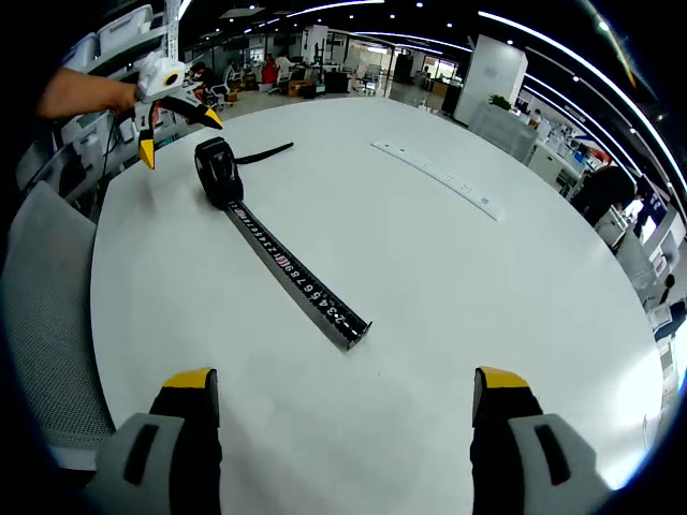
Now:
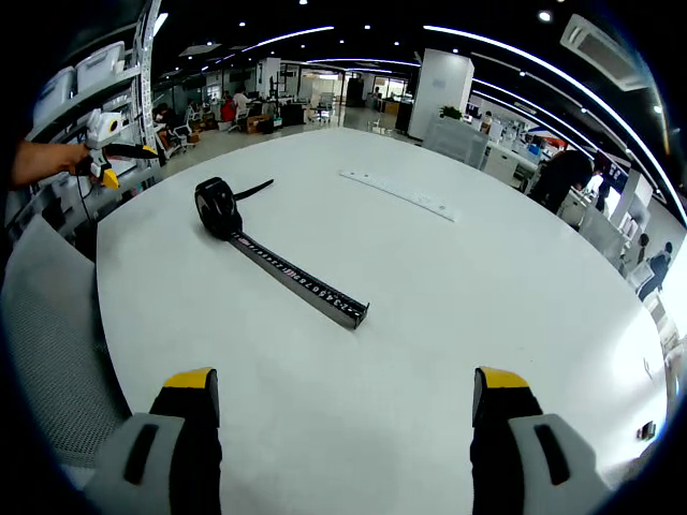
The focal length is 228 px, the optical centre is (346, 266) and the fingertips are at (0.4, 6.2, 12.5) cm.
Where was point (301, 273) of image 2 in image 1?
[295, 263]
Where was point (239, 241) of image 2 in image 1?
[235, 213]
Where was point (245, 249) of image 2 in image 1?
[239, 223]
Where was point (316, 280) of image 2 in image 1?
[312, 276]
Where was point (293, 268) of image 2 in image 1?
[288, 255]
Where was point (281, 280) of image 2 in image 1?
[271, 268]
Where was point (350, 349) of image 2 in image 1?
[348, 360]
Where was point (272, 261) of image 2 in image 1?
[265, 242]
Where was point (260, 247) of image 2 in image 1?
[256, 222]
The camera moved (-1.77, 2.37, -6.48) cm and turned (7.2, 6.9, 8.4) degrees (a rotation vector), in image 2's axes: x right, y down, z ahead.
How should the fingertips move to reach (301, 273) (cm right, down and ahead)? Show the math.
Match in image 1: (295, 263)
Lens distortion: small
Without the rotation = (295, 263) rotated by (-7.2, -6.9, -8.4) degrees = (267, 302)
Parallax in x = 267 - 301 = -34 px
Pixels from centre = 267 - 346 = -79 px
Depth = (focal length * move right - pixels from centre * move ahead) / parallax = (228 * (-1.77) - (-79) * (-6.48)) / (-34) = (-403.56 - 511.92) / (-34) = -915.48 / (-34) = 26.9 cm
Right of the camera = (x - centre x) * depth / focal length = (301 - 346) * 26.9 / 228 = -5.3 cm
Down from the camera = (y - centre y) * depth / focal length = (273 - 266) * 26.9 / 228 = 0.8 cm
From the fingertips = (right, down, depth) - fingertips = (-5.3, 0.8, 26.9) - (0.4, 6.2, 12.5) = (-5.7, -5.4, 14.4) cm
Between the fingers? no
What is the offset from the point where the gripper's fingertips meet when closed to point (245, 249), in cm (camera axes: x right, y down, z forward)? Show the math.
Match in image 1: (239, 223)
Lens distortion: small
Without the rotation = (239, 223) rotated by (-7.2, -6.9, -8.4) degrees = (201, 269)
Parallax in x = 201 - 245 = -44 px
Pixels from centre = 201 - 346 = -145 px
Depth = (focal length * move right - pixels from centre * move ahead) / parallax = (228 * (-1.77) - (-145) * (-6.48)) / (-44) = (-403.56 - 939.6) / (-44) = -1343.16 / (-44) = 30.5 cm
Right of the camera: about -14.6 cm
Down from the camera: about -2.4 cm
From the fingertips = (right, down, depth) - fingertips = (-14.6, -2.4, 30.5) - (0.4, 6.2, 12.5) = (-15.0, -8.6, 18.0) cm
Between the fingers? no
